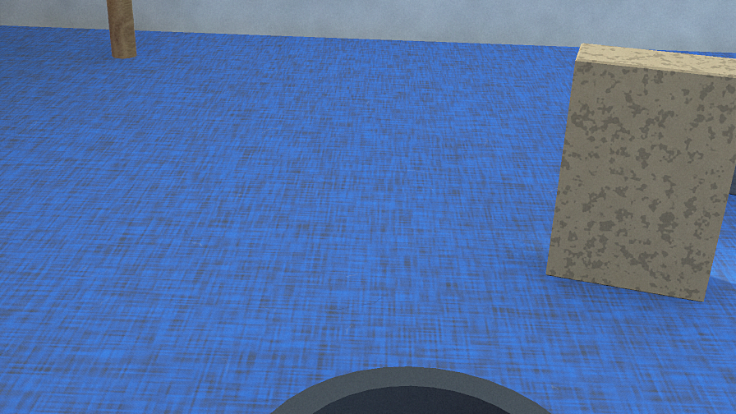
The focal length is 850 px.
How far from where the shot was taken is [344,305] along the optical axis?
1.114 feet

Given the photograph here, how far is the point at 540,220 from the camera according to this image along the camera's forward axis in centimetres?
41.6

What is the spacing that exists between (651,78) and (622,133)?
2.4 cm

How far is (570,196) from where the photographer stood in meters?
0.349

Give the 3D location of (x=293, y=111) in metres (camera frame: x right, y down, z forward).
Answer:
(-0.049, -0.063, 0.553)

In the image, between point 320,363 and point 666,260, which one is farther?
point 666,260

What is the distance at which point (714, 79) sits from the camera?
0.313 metres

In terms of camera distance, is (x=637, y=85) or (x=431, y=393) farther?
(x=637, y=85)

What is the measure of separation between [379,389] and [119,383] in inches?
3.78

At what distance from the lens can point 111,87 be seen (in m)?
0.587

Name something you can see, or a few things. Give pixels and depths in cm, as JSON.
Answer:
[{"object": "box", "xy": [645, 170], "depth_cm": 33.5}]

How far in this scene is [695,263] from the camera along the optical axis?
0.344 metres

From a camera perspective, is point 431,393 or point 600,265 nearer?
point 431,393

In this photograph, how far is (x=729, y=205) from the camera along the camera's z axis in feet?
1.442

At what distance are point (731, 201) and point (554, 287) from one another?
147 millimetres

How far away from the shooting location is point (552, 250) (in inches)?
14.20

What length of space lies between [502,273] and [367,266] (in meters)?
0.059

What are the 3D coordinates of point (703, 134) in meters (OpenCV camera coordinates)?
(0.128, -0.028, 0.322)
